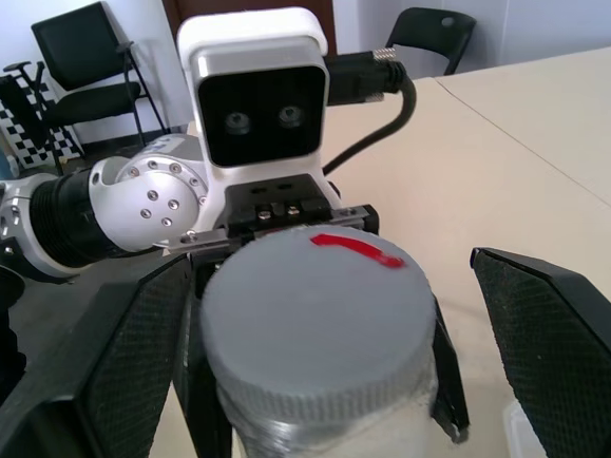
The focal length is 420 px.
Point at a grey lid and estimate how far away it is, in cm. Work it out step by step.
Position in the image: (319, 332)
Edges: (203, 328), (434, 319)
Span in the image = sqrt((434 - 203)**2 + (328 - 319)**2) = 231 px
Actual span ~ 4.4 cm
Distance = focal length * actual span / span in the image = 420 * 4.4 / 231 = 8.0 cm
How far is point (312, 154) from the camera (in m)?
0.161
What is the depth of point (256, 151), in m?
0.151
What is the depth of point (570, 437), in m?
0.067
